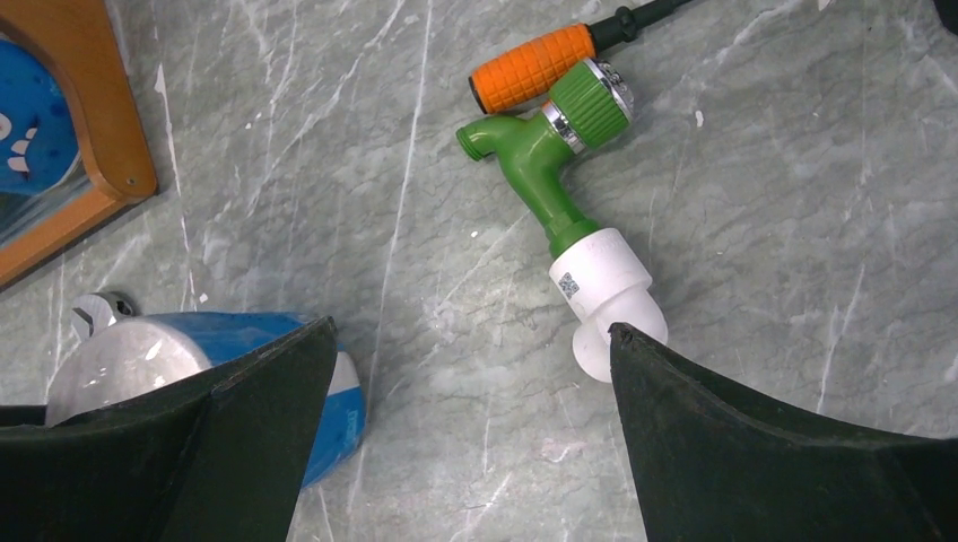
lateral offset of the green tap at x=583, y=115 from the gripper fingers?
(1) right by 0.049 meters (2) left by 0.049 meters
1
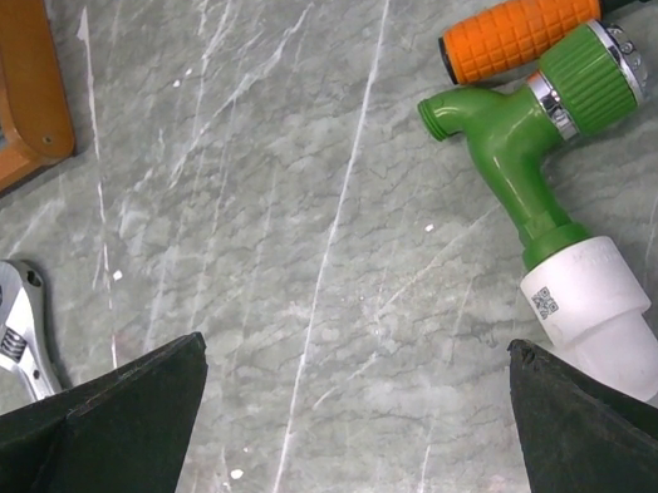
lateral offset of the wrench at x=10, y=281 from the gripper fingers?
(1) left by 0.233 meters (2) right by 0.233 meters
1
